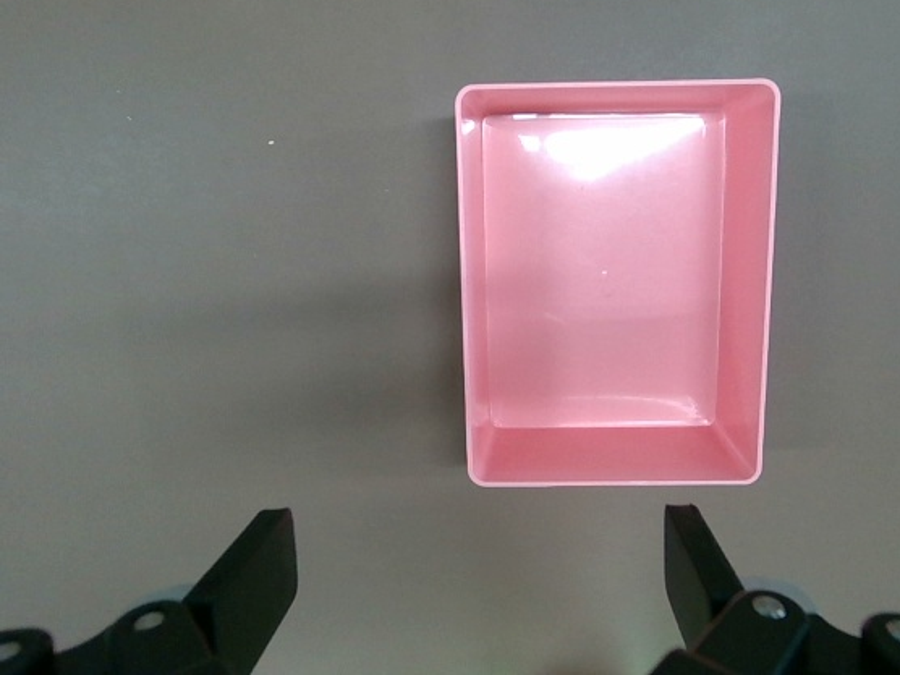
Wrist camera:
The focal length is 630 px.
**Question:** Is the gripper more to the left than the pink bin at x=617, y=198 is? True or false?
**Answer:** true

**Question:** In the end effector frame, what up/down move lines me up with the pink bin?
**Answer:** up: 9.4 centimetres

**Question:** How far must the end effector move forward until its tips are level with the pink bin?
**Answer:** 42.0 centimetres

